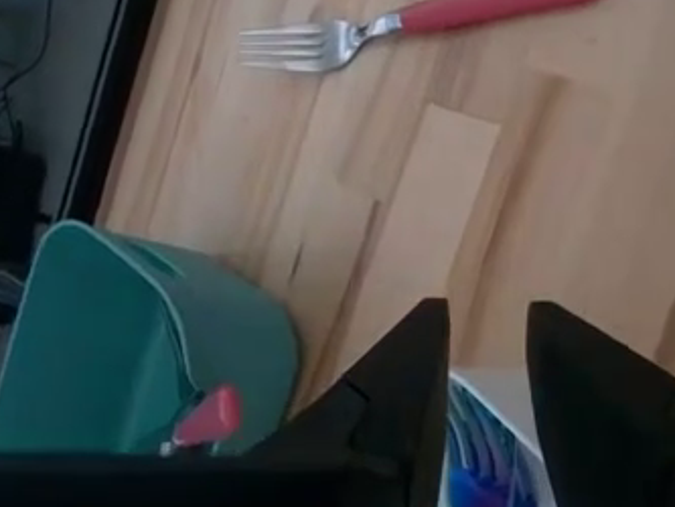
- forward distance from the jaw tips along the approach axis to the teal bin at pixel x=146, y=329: 25.3 cm
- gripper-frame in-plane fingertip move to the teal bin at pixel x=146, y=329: Left 18.7 cm; down 14.0 cm
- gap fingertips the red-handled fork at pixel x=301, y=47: 28.3 cm
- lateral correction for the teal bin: Left 18.7 cm
